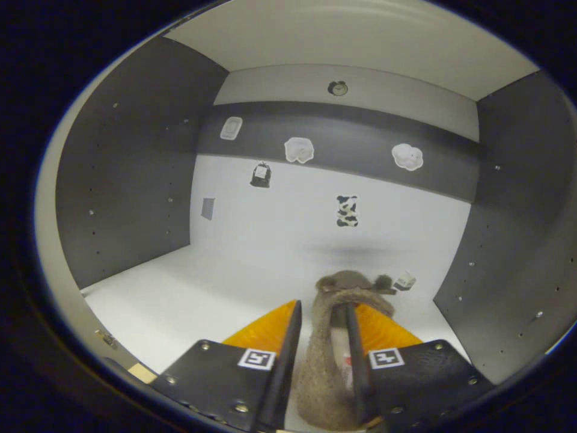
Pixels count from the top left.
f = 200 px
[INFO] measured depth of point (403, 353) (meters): 0.051
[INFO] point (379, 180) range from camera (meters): 0.250
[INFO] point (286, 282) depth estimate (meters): 0.305
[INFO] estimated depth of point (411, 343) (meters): 0.062
